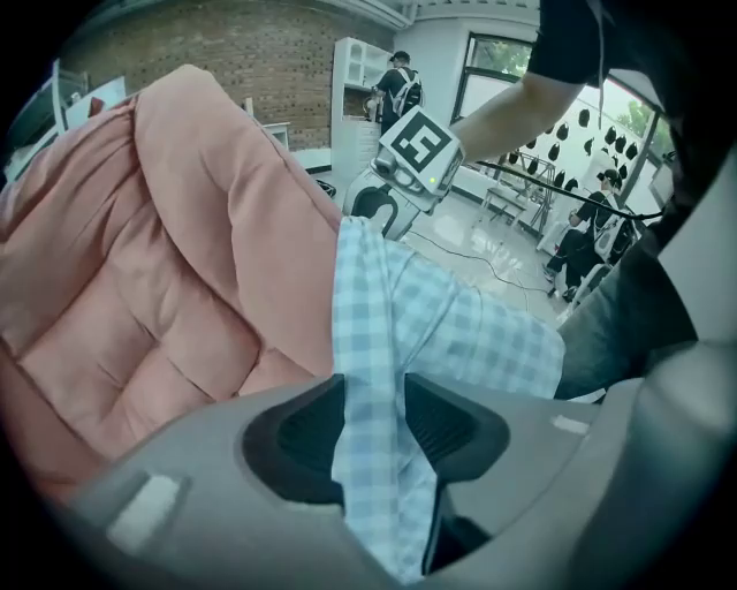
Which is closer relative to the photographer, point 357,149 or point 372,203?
point 372,203

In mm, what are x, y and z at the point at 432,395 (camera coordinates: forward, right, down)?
(80, 33, 56)

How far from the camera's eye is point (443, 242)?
1.286 meters

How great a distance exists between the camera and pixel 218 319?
0.609 ft

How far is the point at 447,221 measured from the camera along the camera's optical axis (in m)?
1.539

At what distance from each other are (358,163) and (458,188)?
1506 mm

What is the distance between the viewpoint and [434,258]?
3.710 feet

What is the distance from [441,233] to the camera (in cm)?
137.9

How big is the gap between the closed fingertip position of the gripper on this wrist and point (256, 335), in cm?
20.7

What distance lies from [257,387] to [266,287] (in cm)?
15.8

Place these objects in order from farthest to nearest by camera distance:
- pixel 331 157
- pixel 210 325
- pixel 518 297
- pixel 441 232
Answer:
pixel 331 157
pixel 441 232
pixel 518 297
pixel 210 325

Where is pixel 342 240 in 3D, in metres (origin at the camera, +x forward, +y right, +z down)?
(0.143, -0.023, -0.043)

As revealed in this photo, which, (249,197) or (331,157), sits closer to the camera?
(249,197)

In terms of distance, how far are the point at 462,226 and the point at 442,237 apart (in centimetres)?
41.1

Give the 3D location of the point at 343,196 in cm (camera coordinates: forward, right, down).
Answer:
(165.6, -27.1, -97.5)

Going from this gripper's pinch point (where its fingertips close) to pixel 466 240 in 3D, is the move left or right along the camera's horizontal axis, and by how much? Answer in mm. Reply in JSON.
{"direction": "right", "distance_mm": 836}

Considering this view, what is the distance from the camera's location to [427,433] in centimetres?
8.3

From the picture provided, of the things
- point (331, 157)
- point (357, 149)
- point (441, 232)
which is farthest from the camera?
point (331, 157)

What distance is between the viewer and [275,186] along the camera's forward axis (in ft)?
0.465

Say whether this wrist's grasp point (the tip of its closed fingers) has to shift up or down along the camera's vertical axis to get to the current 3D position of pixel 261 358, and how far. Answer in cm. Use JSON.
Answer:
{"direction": "down", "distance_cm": 4.6}

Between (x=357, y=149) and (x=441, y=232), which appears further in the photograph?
(x=357, y=149)

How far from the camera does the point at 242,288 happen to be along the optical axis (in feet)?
0.577

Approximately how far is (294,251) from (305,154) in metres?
2.782

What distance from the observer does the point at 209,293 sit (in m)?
0.180

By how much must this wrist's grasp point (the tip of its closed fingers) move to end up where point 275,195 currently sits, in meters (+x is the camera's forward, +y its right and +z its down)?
(0.032, -0.098, -0.145)

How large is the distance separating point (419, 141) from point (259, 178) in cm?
17.1

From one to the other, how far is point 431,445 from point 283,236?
0.194 metres
